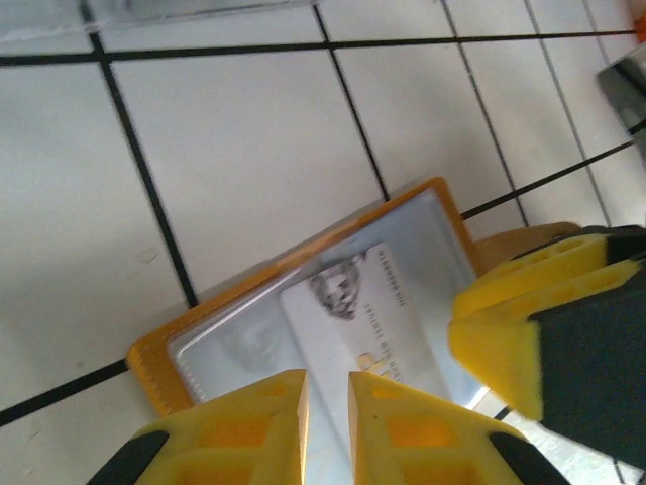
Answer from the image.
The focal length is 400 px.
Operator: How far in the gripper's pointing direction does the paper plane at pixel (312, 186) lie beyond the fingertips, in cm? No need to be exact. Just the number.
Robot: Paper plane not found
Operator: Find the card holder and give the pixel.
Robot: (202, 344)
